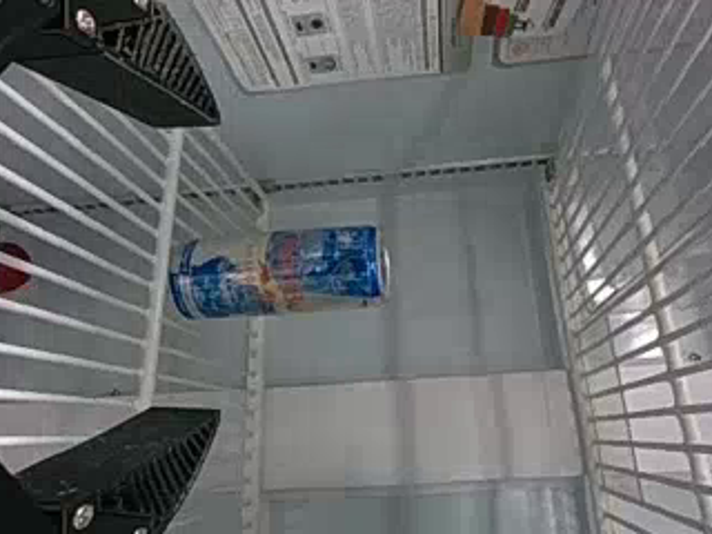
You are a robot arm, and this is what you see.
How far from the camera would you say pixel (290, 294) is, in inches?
11.7
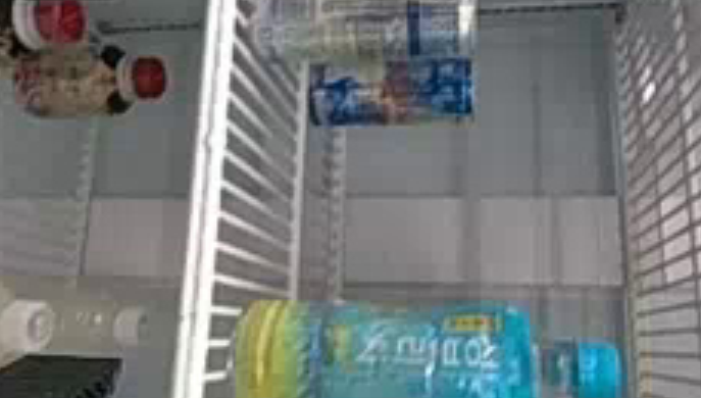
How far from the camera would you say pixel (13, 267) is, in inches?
25.4
